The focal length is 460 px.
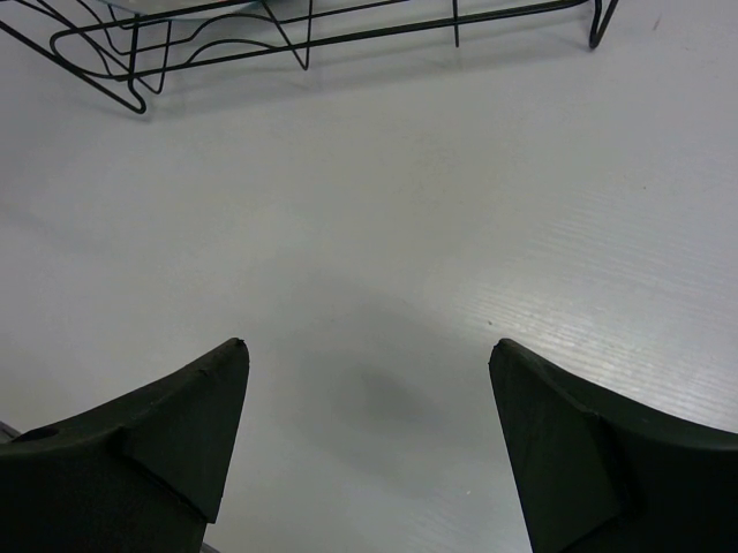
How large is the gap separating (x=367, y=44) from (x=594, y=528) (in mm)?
387

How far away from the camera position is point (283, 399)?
1.159ft

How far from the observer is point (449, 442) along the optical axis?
31.8 centimetres

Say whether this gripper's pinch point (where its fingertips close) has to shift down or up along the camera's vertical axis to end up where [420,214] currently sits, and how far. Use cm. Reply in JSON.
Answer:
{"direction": "up", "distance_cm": 7.3}

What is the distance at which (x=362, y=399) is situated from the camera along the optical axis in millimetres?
338

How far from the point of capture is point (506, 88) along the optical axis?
343 millimetres

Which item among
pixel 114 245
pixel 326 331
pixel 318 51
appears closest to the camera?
pixel 326 331

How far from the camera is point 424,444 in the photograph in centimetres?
32.2

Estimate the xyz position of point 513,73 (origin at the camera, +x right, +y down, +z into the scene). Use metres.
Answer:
(0.104, -0.159, 0.343)

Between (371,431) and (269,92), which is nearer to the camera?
(371,431)

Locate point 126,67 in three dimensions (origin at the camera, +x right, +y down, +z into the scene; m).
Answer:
(-0.246, -0.210, 0.439)

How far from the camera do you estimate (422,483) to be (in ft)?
1.046

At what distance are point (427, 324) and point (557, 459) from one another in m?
0.236

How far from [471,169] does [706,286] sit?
0.175 metres

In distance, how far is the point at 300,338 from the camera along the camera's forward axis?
357mm

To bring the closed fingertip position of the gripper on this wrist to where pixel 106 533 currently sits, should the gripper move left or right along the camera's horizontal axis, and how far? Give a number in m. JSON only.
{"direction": "left", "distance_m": 0.039}

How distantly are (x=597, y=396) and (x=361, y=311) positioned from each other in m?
0.260

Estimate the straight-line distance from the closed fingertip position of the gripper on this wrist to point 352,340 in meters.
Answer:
0.199

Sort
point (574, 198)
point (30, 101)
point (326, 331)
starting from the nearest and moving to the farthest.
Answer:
point (574, 198) < point (326, 331) < point (30, 101)

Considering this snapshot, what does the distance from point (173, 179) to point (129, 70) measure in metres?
0.117

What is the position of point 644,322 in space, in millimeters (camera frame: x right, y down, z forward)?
(177, 26, 298)

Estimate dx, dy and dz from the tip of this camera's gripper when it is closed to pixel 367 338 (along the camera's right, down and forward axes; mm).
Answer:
(-5, 21, 194)

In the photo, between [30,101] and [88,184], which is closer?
[88,184]

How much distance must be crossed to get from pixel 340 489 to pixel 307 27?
38.3 cm

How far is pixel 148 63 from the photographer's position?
1.429 ft

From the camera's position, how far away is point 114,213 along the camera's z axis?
420 mm

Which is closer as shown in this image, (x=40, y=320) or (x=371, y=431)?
(x=371, y=431)
